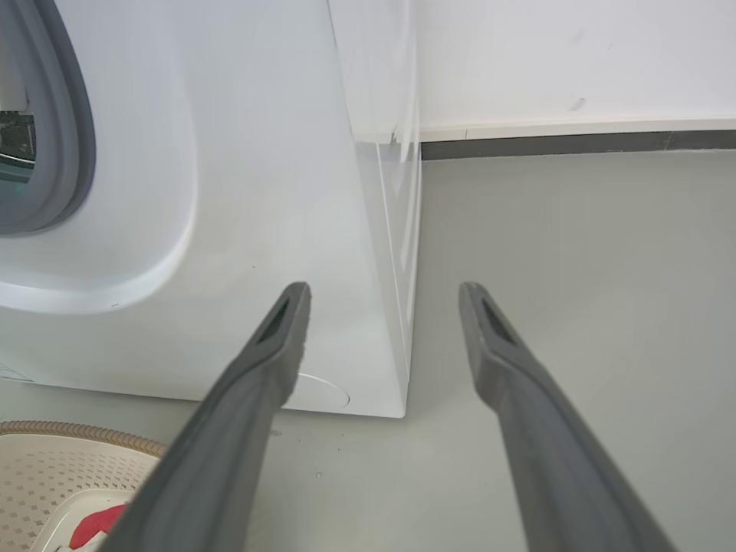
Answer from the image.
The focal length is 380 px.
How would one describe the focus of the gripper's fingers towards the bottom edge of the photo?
Somewhat blurred
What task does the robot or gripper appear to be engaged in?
It appears to be handling laundry at a front-loading machine.
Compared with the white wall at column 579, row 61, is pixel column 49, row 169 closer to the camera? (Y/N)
Y.
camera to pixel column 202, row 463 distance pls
6.2 cm.
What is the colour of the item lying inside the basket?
Red
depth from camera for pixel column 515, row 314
54.0 cm.
